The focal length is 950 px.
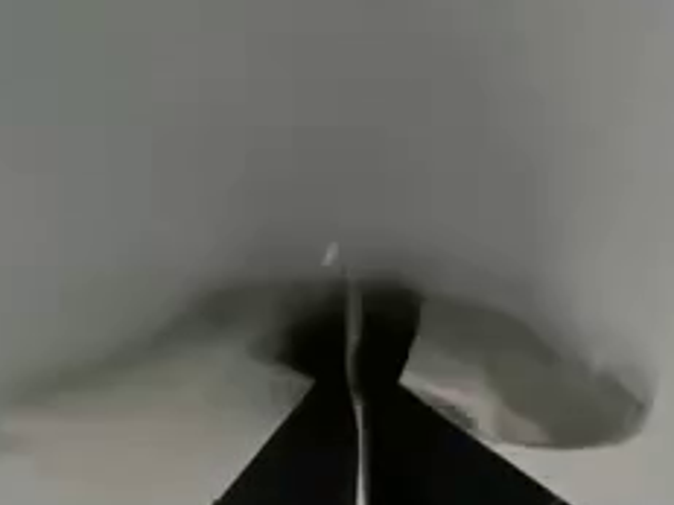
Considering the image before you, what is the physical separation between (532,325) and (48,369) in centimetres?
5.5

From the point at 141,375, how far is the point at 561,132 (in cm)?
5.2

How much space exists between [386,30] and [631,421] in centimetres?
6.8

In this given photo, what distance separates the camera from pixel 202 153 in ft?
0.294

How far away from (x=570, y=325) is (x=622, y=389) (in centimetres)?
1.5

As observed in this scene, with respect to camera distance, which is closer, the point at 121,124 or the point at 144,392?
the point at 121,124

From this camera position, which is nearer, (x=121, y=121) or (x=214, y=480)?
(x=121, y=121)

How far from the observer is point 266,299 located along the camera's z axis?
10.2 cm

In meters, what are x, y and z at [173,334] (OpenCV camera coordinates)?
(-0.018, 0.009, 0.102)

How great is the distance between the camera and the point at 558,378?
0.388 ft

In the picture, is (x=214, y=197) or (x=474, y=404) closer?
(x=214, y=197)

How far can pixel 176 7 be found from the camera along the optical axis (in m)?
0.081

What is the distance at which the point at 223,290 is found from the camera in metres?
0.100

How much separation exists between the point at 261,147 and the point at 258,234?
0.034 ft

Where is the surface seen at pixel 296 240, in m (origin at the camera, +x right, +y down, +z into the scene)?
(-0.004, -0.001, 0.098)

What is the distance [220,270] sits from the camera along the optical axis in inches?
3.86

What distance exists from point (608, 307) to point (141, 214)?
56 mm

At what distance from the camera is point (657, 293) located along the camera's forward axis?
0.370ft

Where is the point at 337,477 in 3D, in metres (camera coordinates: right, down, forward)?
(0.000, 0.020, 0.082)

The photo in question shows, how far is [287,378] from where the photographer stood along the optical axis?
0.109m

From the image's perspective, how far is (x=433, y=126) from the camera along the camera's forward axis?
9.3 centimetres
